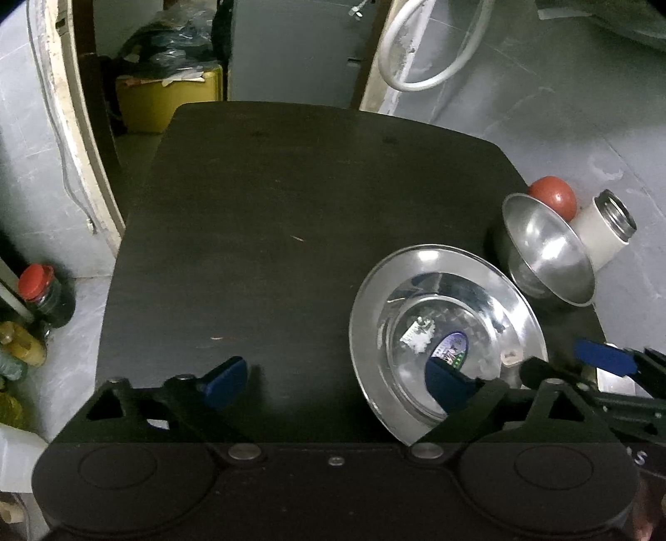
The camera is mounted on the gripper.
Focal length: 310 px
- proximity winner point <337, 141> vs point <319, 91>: point <337, 141>
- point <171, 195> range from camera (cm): 24
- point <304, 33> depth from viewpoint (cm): 69
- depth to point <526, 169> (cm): 39
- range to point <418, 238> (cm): 27
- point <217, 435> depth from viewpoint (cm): 6
